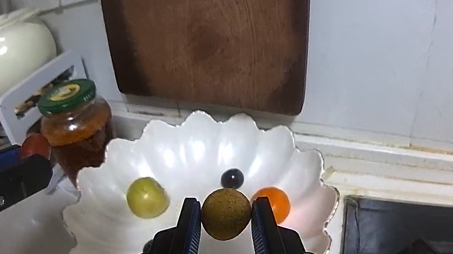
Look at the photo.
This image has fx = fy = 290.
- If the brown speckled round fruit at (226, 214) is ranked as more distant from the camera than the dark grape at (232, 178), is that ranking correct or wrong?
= wrong
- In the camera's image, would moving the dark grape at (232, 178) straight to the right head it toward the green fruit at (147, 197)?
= no
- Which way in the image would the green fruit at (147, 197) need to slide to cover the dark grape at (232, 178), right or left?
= right
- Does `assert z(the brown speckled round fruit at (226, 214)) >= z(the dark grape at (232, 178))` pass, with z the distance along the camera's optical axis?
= no
